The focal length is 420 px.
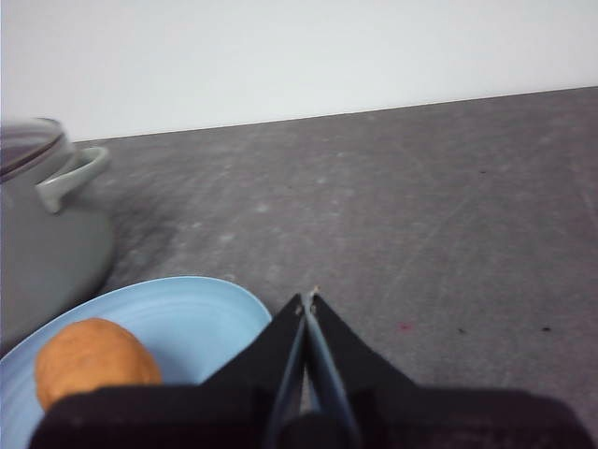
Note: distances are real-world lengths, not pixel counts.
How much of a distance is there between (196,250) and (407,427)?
39.7cm

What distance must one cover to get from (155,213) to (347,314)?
1.009 ft

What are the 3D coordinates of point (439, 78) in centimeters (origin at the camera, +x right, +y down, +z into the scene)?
(21.8, -23.7, 69.3)

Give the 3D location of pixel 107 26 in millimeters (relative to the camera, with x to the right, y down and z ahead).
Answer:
(-339, -336, 723)

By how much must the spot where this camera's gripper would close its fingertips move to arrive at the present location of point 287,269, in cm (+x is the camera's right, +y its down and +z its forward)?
(-1.7, 1.6, 24.0)

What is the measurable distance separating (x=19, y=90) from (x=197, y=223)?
59.3 centimetres

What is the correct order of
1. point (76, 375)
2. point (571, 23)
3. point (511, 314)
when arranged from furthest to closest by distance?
point (571, 23), point (511, 314), point (76, 375)

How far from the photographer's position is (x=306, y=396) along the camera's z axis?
20.4 cm

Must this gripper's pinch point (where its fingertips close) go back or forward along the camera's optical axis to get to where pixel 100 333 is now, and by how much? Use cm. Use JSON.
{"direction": "forward", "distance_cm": 11.7}

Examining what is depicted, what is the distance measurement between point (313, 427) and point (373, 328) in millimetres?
233

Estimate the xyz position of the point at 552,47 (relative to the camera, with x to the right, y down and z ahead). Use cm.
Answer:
(37.3, -26.7, 64.1)

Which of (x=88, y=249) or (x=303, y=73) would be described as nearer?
(x=88, y=249)

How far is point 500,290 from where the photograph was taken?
30.9cm

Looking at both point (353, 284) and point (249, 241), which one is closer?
point (353, 284)

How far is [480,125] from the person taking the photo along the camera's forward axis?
1.935ft

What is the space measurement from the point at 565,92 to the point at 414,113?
0.232 m

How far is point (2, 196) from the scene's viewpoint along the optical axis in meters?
0.285

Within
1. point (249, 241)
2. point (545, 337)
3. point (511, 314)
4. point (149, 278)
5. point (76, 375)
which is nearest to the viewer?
point (76, 375)

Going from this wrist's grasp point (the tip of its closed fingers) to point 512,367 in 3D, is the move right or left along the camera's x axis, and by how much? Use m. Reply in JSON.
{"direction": "right", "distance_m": 0.123}

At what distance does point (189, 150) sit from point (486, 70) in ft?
1.635

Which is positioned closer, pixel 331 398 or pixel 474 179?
pixel 331 398

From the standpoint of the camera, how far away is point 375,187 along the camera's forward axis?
0.483 m

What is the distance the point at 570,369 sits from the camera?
9.66 inches

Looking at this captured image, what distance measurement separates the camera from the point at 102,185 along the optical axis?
2.058ft

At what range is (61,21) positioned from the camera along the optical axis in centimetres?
72.7

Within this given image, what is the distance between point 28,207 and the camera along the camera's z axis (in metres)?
0.302

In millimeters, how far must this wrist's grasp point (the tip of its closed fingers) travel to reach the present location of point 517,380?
178
